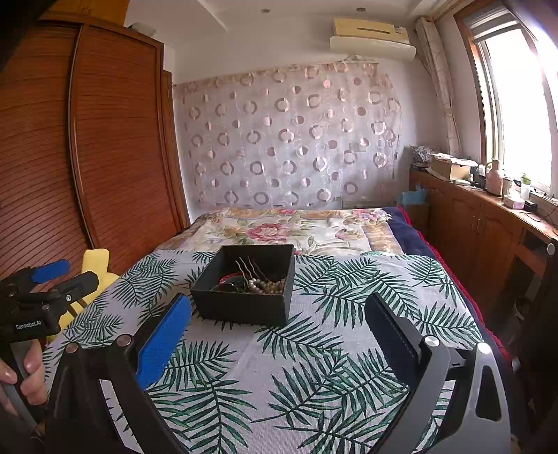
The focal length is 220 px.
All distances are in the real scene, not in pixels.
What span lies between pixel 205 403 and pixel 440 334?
0.292 meters

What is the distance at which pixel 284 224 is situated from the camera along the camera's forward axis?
4.424 feet

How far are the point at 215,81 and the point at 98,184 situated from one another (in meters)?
1.748

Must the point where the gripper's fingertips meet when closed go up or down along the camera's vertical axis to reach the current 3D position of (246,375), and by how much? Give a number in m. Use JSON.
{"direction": "down", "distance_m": 0.118}

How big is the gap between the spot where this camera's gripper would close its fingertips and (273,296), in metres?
0.118

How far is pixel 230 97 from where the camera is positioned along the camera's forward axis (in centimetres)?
183.8

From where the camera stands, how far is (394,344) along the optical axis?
71 millimetres

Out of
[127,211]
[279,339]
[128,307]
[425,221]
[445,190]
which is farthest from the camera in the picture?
[425,221]

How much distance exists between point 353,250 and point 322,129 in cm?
141.9

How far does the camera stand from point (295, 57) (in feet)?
5.218

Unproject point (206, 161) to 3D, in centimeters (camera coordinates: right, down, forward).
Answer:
(-77.3, -80.2, 215.2)

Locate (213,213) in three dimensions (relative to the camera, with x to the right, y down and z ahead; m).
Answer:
(-0.473, -0.159, 1.515)

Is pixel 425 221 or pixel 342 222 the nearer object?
pixel 342 222

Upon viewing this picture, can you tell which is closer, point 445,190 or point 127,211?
point 127,211

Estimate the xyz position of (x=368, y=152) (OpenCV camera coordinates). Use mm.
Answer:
(891, -812, 1872)

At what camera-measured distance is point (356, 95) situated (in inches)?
65.16

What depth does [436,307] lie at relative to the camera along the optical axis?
0.241 m

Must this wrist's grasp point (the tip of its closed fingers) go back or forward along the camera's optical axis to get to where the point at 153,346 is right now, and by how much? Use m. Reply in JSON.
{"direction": "back", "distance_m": 0.064}

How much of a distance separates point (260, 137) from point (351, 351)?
6.925 feet

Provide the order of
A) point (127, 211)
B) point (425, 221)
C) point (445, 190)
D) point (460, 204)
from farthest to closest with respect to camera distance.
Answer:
point (425, 221)
point (445, 190)
point (460, 204)
point (127, 211)

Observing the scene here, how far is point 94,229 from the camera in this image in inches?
27.80

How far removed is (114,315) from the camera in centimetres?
28.3

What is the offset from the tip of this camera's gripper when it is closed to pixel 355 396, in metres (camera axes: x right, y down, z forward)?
(0.076, 0.124, 0.030)

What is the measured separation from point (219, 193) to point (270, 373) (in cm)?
226.5

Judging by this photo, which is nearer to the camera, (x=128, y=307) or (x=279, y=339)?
(x=279, y=339)

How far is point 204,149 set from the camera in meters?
2.096

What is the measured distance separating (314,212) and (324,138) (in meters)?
0.898
